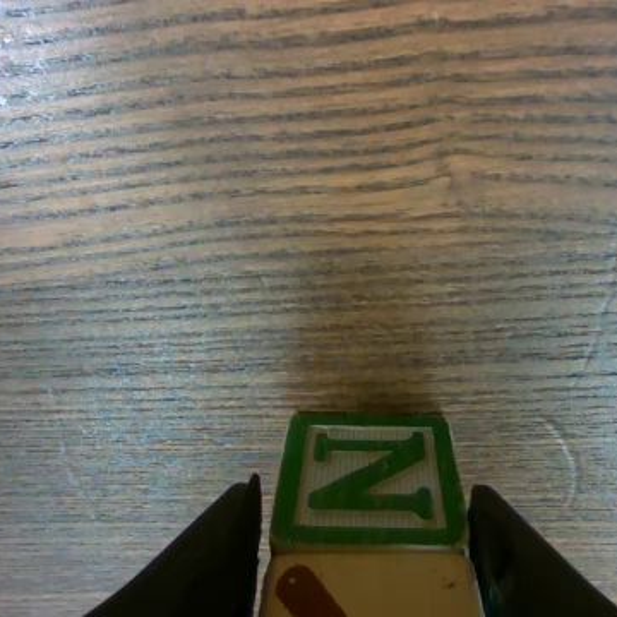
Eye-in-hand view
Q1. wrist cam: the green-marked cube above or below the jaws' center line, how far
Use centimeters.
A1. up 1.1 cm

